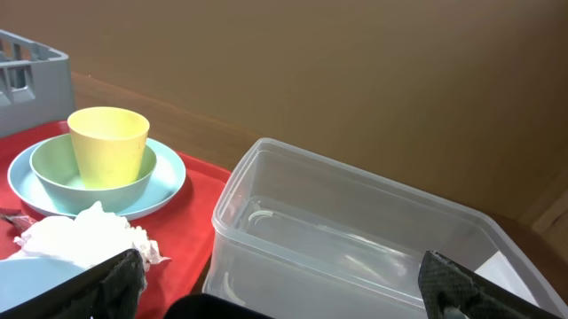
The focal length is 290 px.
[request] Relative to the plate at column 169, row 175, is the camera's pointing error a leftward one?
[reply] No.
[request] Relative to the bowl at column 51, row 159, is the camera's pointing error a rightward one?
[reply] Yes.
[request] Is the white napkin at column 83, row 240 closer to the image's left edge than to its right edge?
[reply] Yes.
